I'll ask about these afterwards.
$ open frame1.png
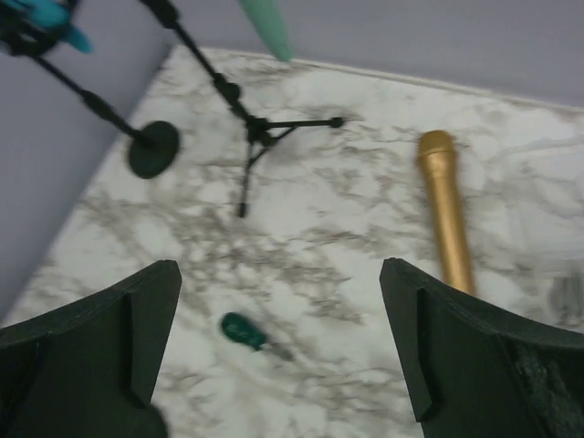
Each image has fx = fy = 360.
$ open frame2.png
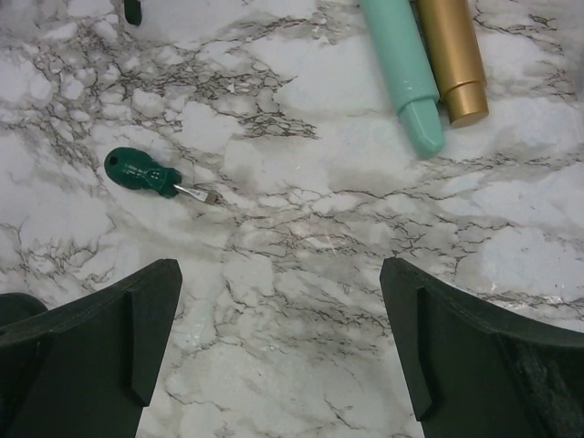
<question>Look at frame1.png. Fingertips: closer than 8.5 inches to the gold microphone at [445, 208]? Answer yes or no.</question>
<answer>no</answer>
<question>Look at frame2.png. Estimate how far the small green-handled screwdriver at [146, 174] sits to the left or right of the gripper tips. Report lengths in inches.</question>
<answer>left 4.3</answer>
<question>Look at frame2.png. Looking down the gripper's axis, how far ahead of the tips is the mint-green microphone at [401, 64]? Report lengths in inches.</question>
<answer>6.2</answer>
